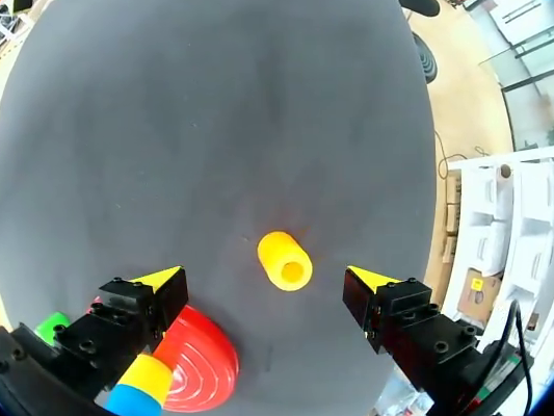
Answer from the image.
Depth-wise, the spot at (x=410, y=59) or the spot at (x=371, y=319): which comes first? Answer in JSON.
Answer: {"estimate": "spot at (x=371, y=319)"}
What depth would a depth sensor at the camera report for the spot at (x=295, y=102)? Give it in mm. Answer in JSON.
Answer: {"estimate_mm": 174}
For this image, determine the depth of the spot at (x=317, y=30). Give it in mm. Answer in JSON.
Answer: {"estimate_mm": 173}
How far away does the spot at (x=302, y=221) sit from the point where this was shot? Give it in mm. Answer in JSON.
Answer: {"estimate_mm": 180}
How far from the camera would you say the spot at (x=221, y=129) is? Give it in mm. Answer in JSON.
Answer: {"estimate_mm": 166}
